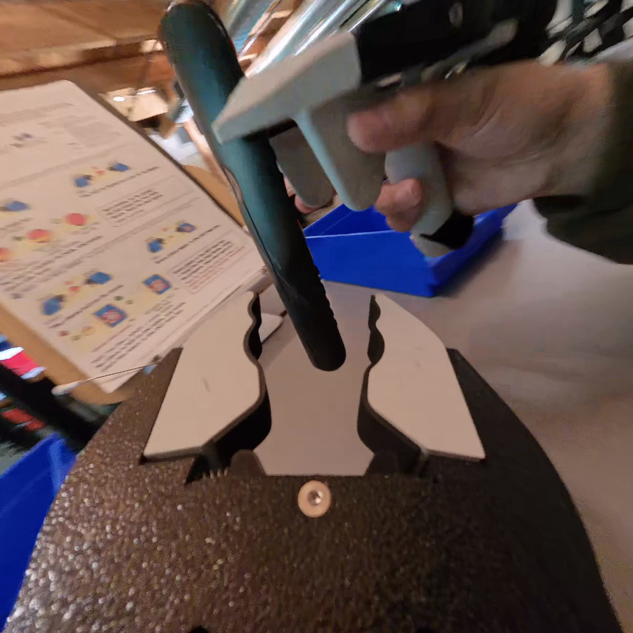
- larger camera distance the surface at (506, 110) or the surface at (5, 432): surface at (5, 432)
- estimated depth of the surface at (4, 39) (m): 2.714
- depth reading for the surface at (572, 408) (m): 0.179
